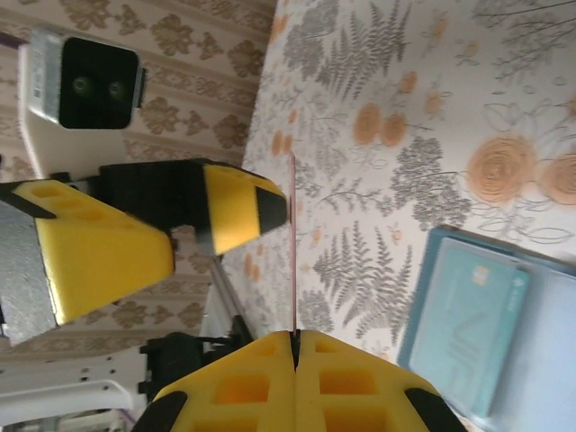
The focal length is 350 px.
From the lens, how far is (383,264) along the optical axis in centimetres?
29.2

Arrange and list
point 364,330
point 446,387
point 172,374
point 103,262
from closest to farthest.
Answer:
point 103,262 → point 446,387 → point 364,330 → point 172,374

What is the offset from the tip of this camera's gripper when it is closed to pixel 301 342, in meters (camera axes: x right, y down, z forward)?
(0.001, -0.006, -0.011)

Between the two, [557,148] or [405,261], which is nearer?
[557,148]

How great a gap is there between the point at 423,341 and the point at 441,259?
2.22 inches

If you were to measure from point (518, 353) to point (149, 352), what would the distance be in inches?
16.08

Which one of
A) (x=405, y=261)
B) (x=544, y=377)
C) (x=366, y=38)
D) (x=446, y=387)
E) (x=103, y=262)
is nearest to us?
(x=103, y=262)

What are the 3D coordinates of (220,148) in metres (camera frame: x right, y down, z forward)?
(-0.142, -0.136, 0.708)

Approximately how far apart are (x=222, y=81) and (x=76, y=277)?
24.76 inches

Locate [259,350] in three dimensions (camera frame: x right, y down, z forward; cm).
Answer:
(-0.7, 3.0, 7.9)

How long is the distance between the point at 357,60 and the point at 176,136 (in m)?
0.42

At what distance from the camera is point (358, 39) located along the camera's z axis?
362 millimetres

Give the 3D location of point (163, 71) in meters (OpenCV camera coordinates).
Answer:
(-0.228, -0.258, 0.625)

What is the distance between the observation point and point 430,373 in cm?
22.6

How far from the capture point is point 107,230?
0.358 ft

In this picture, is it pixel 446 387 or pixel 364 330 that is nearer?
pixel 446 387

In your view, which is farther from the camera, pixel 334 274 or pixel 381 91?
pixel 334 274

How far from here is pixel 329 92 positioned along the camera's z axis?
403mm

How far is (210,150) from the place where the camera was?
70.3 cm

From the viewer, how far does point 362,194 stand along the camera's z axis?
32.7 cm

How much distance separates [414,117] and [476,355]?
0.581 ft

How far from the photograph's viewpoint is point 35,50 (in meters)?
0.16

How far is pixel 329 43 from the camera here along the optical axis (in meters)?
0.42

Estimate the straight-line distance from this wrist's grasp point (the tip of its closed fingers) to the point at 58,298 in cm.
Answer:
7.5

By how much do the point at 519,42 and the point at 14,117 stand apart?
2.234ft

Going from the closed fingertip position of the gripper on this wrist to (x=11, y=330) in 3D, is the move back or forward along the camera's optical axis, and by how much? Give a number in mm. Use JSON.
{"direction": "forward", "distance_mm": 30}

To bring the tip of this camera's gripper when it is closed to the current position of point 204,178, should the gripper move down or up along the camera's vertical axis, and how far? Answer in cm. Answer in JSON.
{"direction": "up", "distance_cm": 5.8}
